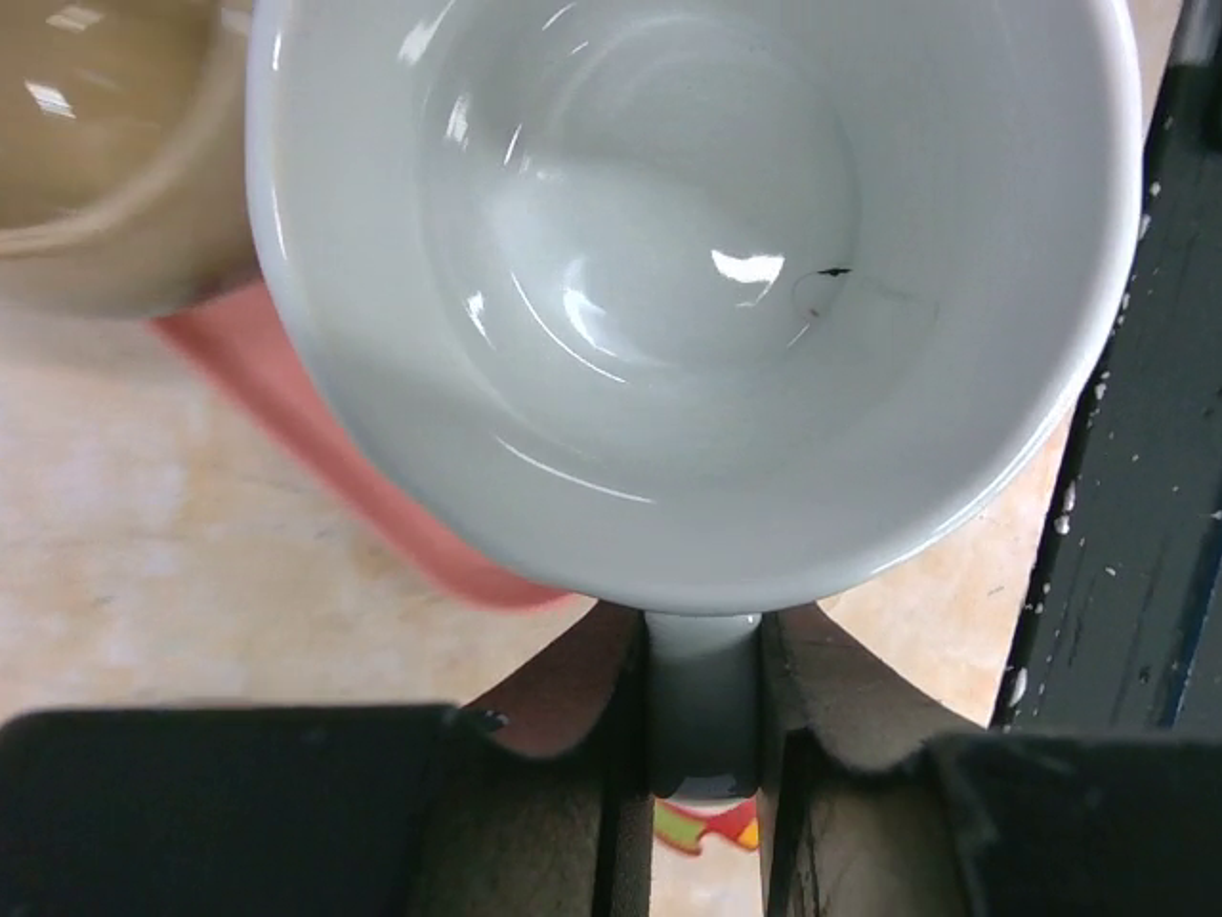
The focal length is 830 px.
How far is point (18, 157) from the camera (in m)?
0.15
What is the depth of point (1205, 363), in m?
0.27
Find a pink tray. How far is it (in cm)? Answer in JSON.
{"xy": [226, 335], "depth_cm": 21.8}
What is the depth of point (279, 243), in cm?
7.7
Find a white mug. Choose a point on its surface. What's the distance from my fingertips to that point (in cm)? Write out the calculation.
Where the fingertips would meet: at (708, 566), depth ≈ 14.9 cm
White mug: at (697, 247), depth ≈ 12.2 cm
Forward = object depth - fingertip depth = 12.2 - 14.9 = -2.7 cm
Right of the fingertips ≈ -0.2 cm
Down from the fingertips ≈ -5.0 cm
Straight-line distance = √(forward² + right² + down²) = √((-2.7)² + (-0.2)² + (-5.0)²) = 5.7 cm
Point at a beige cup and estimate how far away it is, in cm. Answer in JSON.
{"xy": [62, 100], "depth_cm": 16.1}
